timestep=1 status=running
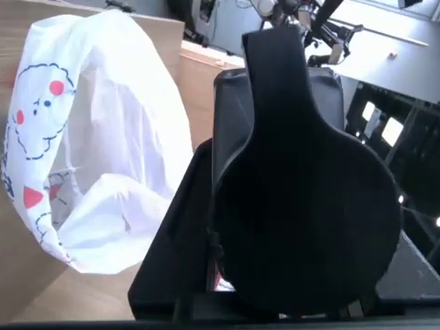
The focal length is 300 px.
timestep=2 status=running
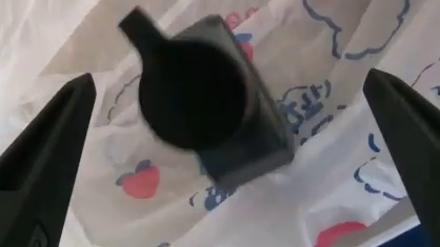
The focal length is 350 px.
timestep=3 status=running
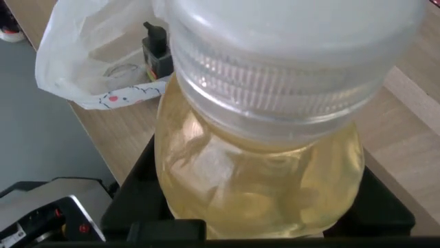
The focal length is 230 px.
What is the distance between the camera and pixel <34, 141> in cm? 103.9 cm
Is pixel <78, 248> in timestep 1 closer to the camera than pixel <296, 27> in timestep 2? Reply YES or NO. NO
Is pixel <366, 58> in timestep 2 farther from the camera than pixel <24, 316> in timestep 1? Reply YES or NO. NO
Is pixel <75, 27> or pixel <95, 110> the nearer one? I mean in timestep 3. pixel <75, 27>
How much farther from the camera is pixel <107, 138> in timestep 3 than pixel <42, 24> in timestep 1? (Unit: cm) 10.4 cm
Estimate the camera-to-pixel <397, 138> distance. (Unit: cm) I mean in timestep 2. 10.1 cm
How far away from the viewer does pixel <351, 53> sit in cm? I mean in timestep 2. 19.1 cm
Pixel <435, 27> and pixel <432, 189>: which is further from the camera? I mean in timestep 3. pixel <432, 189>
